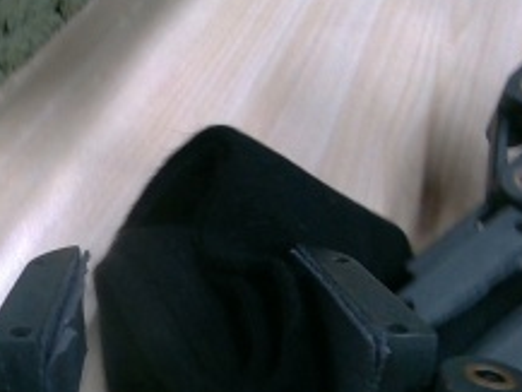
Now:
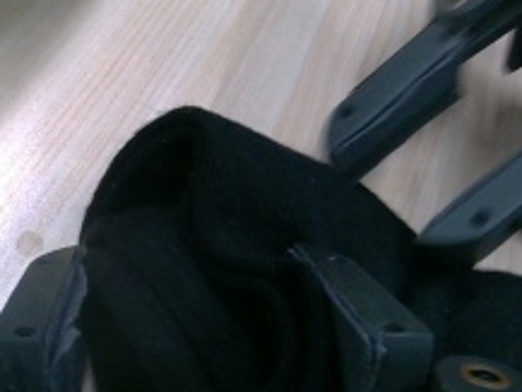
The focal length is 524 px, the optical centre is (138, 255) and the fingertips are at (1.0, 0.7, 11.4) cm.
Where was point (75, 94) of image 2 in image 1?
[124, 147]
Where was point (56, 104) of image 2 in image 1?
[106, 156]
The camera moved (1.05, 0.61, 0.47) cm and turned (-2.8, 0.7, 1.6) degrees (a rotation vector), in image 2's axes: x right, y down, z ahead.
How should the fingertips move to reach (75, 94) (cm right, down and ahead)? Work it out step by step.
In image 1: (124, 147)
Lens distortion: small
Without the rotation = (124, 147) rotated by (2.8, -0.7, -1.6) degrees = (114, 120)
Disparity in x = 114 − 75 = 39 px
Pixels from centre = 114 − 138 = -24 px
Depth = (focal length × move right − pixels from centre × move ahead) / disparity = (524 × 1.05 − (-24) × 0.47) / 39 = (550.2 − (-11.28)) / 39 = 561.48 / 39 = 14.4 cm
Right of the camera = (x − centre x) × depth / focal length = (75 − 138) × 14.4 / 524 = -1.7 cm
Down from the camera = (y − centre y) × depth / focal length = (94 − 255) × 14.4 / 524 = -4.4 cm
Offset = (right, down, depth) − fingertips = (-1.7, -4.4, 14.4) − (1.0, 0.7, 11.4) = (-2.7, -5.1, 3.0) cm
Between the fingers? no
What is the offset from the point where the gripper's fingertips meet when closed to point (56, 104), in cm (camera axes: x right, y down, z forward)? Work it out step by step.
In image 1: (106, 156)
Lens distortion: small
Without the rotation = (106, 156) rotated by (2.8, -0.7, -1.6) degrees = (96, 130)
Disparity in x = 96 − 56 = 40 px
Pixels from centre = 96 − 138 = -42 px
Depth = (focal length × move right − pixels from centre × move ahead) / disparity = (524 × 1.05 − (-42) × 0.47) / 40 = (550.2 − (-19.74)) / 40 = 569.94 / 40 = 14.2 cm
Right of the camera = (x − centre x) × depth / focal length = (56 − 138) × 14.2 / 524 = -2.2 cm
Down from the camera = (y − centre y) × depth / focal length = (104 − 255) × 14.2 / 524 = -4.1 cm
Offset = (right, down, depth) − fingertips = (-2.2, -4.1, 14.2) − (1.0, 0.7, 11.4) = (-3.2, -4.8, 2.8) cm
Between the fingers? no
